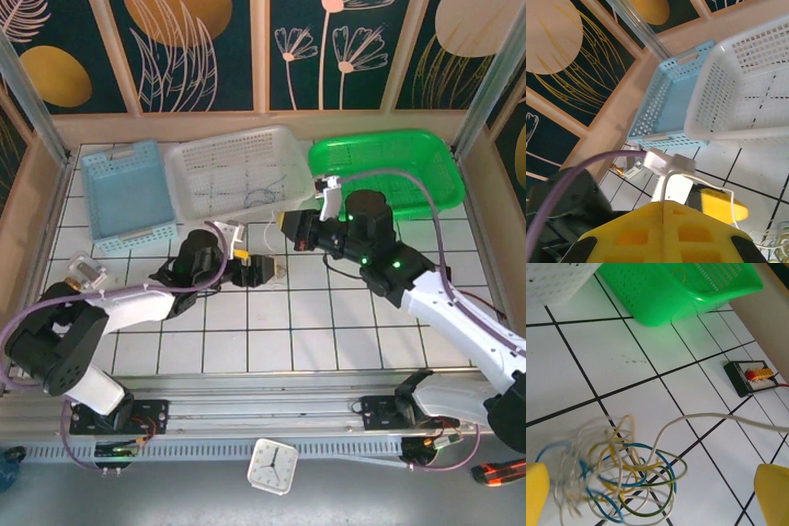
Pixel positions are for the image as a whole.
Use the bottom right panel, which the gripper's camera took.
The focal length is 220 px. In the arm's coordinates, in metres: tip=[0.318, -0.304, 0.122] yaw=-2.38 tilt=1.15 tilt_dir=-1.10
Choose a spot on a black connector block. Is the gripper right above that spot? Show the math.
Black connector block: pixel (753, 376)
Spot straight below the gripper: (574, 505)
Gap right in the image ≈ 0.274 m
Gap up in the image ≈ 0.231 m
Image right, in the arm's axes = (cos(yaw), sin(yaw)) = (cos(-2.38), sin(-2.38)) = (-0.724, -0.690)
Image up, in the arm's axes = (-sin(yaw), cos(yaw)) = (0.690, -0.724)
Move = gap right · image right + gap up · image up = 0.274 · (-0.724, -0.690) + 0.231 · (0.690, -0.724) = (-0.039, -0.356) m
Target = tip + move = (0.318, -0.304) + (-0.039, -0.356) = (0.279, -0.660) m
Distance to move = √((-0.039)² + (-0.356)²) = 0.358 m
Lined up (within 0.02 m)? 0.358 ≥ 0.02, so no
